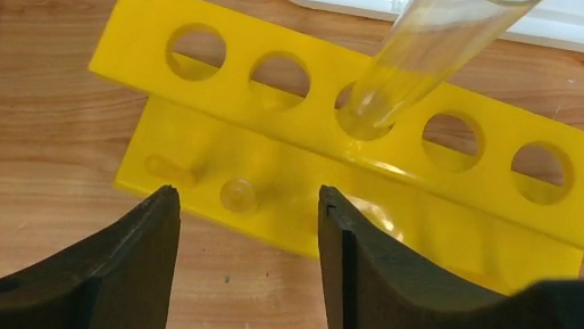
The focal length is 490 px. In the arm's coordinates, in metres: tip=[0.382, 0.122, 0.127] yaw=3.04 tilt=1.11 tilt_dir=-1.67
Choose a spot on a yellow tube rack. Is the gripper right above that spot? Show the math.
Yellow tube rack: at (501, 211)
Spot straight below the gripper: (259, 220)
Error right in the picture ≈ 0.085 m
Error up in the picture ≈ -0.002 m
Picture right, in the arm's axes = (cos(yaw), sin(yaw)) = (cos(3.04), sin(3.04)) = (-0.995, 0.101)
Picture up, in the arm's axes = (-sin(yaw), cos(yaw)) = (-0.101, -0.995)
Move = error right × picture right + error up × picture up = 0.085 × (-0.995, 0.101) + (-0.002) × (-0.101, -0.995) = (-0.084, 0.011) m
Goal = tip + move = (0.382, 0.122) + (-0.084, 0.011) = (0.298, 0.133) m
Length of the move = √((-0.084)² + 0.011²) = 0.085 m
Lined up (within 0.02 m)? 0.085 ≥ 0.02, so no
